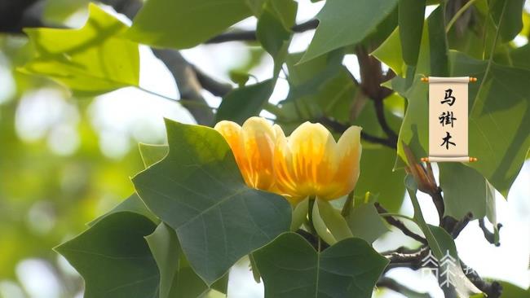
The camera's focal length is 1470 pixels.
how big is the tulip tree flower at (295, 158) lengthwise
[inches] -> 3.2 inches.
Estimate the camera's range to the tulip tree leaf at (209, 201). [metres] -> Approximately 0.757 metres.
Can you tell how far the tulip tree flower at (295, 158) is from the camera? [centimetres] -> I'd say 80.1 centimetres.
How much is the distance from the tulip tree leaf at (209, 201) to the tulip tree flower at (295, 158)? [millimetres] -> They're about 67 millimetres apart.
